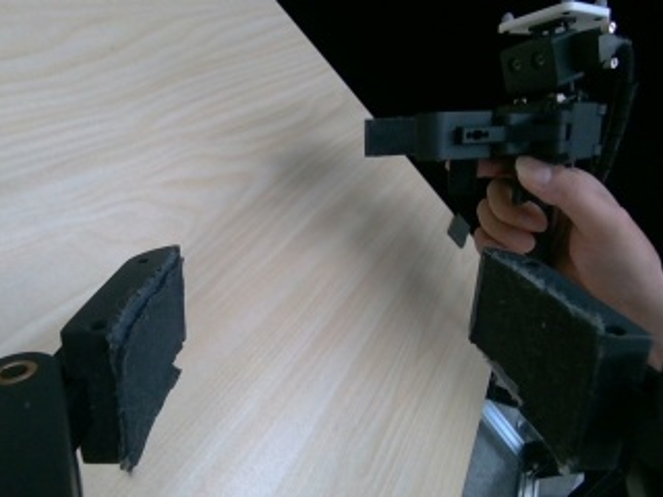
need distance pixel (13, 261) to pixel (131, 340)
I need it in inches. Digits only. 5.6
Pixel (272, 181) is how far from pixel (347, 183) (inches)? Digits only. 3.2
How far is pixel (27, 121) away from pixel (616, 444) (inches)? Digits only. 9.9
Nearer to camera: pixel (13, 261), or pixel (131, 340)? pixel (131, 340)
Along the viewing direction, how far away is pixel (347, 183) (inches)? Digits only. 14.6
